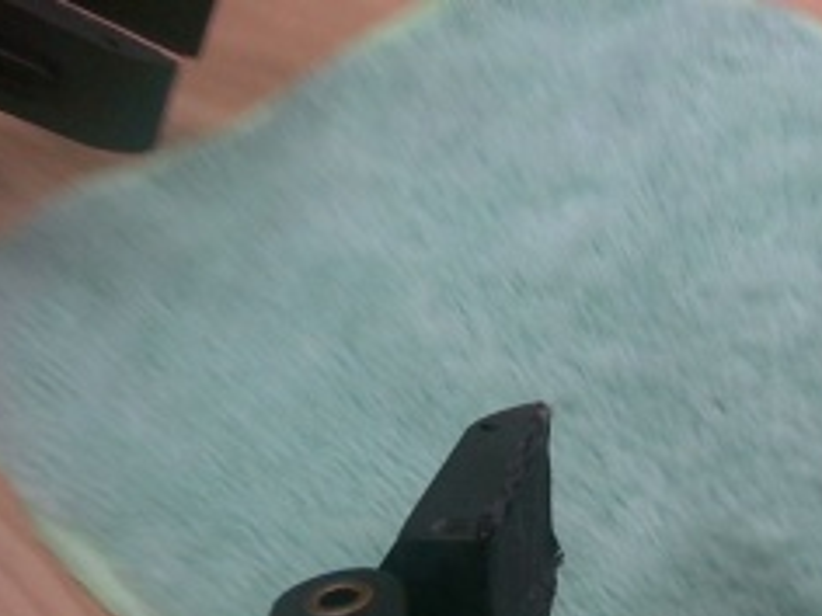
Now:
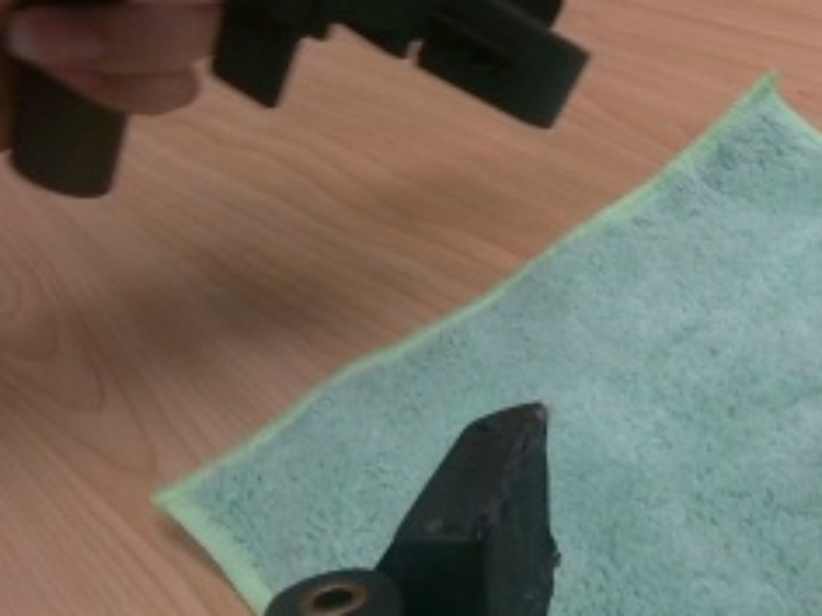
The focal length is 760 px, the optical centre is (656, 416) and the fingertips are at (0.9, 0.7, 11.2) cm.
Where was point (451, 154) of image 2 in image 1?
out of view
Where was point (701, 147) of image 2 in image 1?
out of view
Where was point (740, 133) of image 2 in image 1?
out of view
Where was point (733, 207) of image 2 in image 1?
[519, 21]
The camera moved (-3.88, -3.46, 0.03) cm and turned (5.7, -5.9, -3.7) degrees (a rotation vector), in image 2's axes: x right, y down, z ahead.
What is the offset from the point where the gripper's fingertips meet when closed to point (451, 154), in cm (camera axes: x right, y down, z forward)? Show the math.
In image 1: out of view, so can't triangulate
Depth by eye ≈ 32.2 cm
Right of the camera ≈ -8.8 cm
Down from the camera ≈ -11.2 cm
From the fingertips = (right, down, depth) − fingertips = (-8.8, -11.2, 32.2) − (0.9, 0.7, 11.2) = (-9.7, -11.9, 21.0) cm
If I closed now, would that point be between the fingertips? no
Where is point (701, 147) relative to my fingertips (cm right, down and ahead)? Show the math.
In image 1: out of view, so can't triangulate
Depth by eye ≈ 28.2 cm
Right of the camera = (x − centre x) × depth / focal length = (701 − 656) × 28.2 / 760 = 1.7 cm
Down from the camera = (y − centre y) × depth / focal length = (147 − 416) × 28.2 / 760 = -10.0 cm
From the fingertips = (right, down, depth) − fingertips = (1.7, -10.0, 28.2) − (0.9, 0.7, 11.2) = (0.8, -10.7, 17.0) cm
If I closed now, would that point be between the fingertips? no
